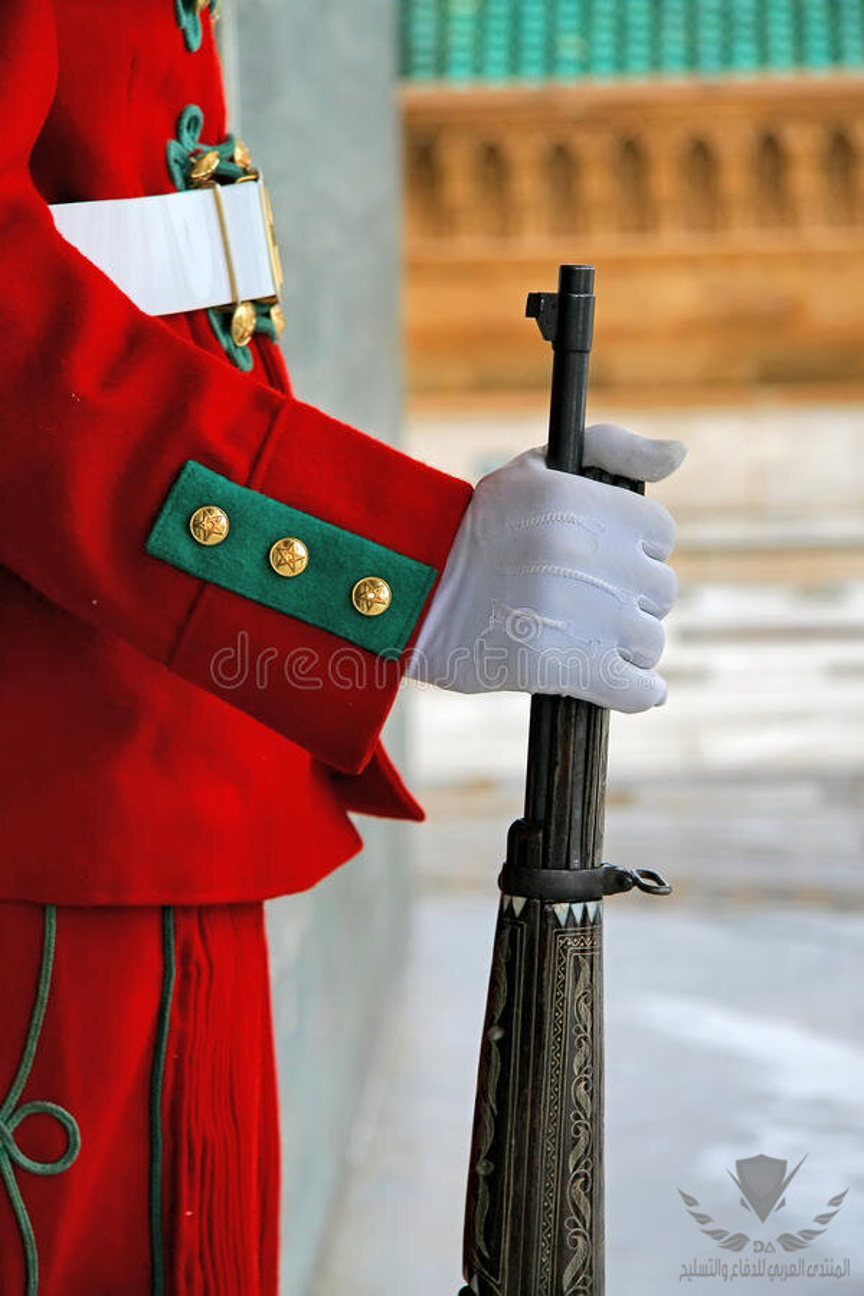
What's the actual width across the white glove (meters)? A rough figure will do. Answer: 0.10 metres.
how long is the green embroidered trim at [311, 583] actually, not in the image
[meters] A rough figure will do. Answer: 0.10 metres.
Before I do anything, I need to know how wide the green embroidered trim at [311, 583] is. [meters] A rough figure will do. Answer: 0.04 metres.
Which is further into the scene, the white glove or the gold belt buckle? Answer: The gold belt buckle.
